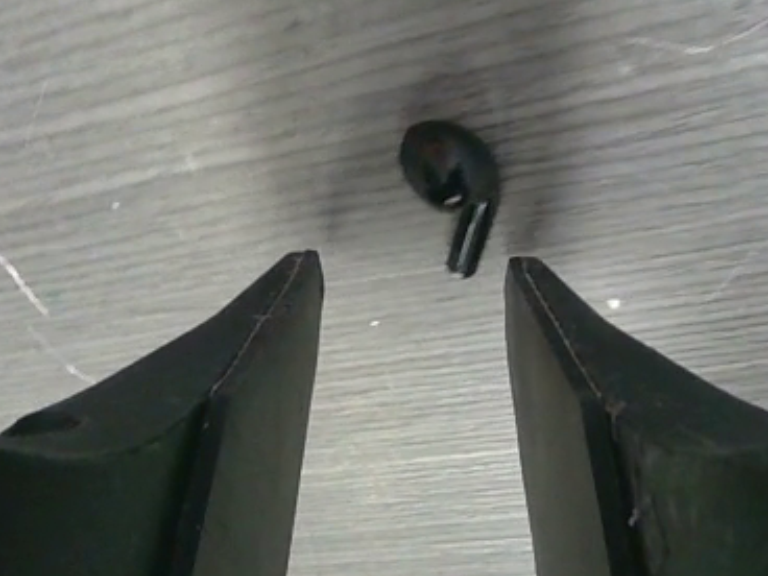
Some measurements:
I need to know whether the earbud at x=449, y=170 is less than 0.4 in from the hand's fingertips. Yes or no?

no

